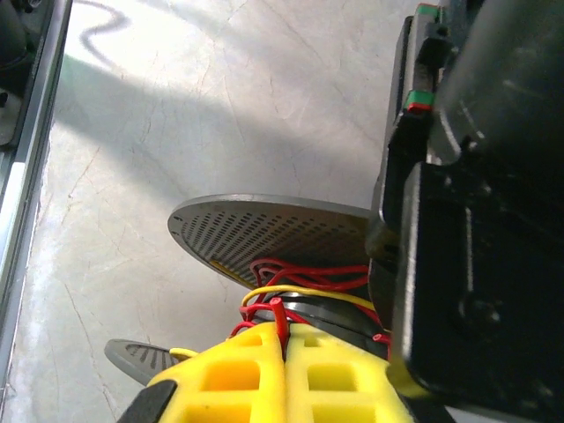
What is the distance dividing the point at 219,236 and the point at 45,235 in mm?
200

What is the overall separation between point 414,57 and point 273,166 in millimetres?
281

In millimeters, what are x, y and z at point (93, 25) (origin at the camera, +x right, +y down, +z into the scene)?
(-193, -196, 360)

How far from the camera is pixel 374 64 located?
1.490 ft

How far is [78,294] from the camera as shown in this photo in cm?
27.0

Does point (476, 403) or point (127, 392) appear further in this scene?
point (127, 392)

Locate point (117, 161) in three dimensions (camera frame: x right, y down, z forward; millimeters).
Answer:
(-147, -47, 316)

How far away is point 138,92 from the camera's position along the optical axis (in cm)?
34.7

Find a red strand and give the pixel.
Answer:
[278,310]

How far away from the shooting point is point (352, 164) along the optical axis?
15.20 inches

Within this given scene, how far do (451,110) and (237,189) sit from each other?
287mm

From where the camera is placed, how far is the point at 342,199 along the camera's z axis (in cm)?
36.6

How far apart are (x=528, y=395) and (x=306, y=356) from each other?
0.131 feet

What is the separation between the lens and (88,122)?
1.056ft

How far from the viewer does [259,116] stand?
0.376 meters

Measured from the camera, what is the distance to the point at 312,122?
39.3 centimetres

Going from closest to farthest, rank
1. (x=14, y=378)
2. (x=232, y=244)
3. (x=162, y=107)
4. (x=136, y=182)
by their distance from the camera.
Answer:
(x=232, y=244), (x=14, y=378), (x=136, y=182), (x=162, y=107)

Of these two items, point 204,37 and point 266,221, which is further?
point 204,37
